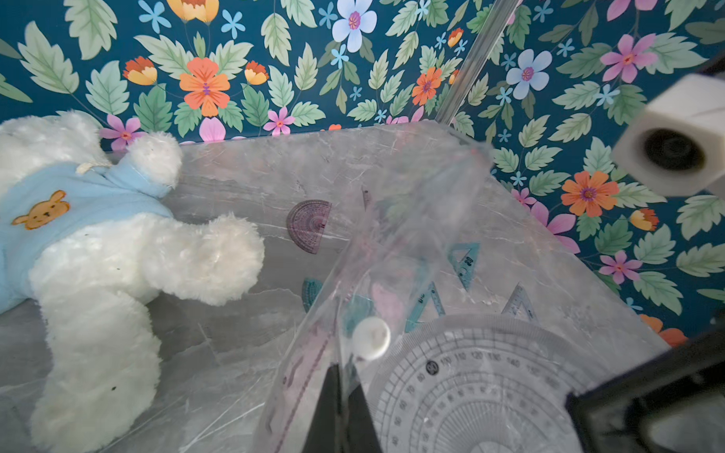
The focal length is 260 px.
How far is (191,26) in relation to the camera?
0.34m

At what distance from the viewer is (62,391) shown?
0.498ft

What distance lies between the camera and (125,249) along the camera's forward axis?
0.710 ft

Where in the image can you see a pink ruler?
[300,383]

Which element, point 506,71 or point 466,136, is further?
point 466,136

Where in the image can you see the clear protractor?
(471, 399)

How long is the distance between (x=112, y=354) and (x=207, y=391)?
9.2 cm

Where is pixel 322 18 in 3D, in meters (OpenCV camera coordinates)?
(-0.067, -0.317, 0.426)

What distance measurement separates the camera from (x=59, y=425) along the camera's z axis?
0.15 meters

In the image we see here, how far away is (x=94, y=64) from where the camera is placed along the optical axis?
1.029ft

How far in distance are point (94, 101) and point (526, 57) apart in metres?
0.79

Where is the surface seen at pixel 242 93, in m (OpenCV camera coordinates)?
(-0.204, -0.212, 0.435)

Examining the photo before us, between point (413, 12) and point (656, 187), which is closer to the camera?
point (656, 187)

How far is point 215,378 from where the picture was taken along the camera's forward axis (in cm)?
24.5

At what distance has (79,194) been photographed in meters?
0.21

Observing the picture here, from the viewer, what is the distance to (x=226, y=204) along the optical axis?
36.9 centimetres

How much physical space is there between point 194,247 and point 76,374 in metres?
0.10

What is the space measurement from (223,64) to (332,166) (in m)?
0.22

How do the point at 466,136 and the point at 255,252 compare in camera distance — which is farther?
the point at 466,136
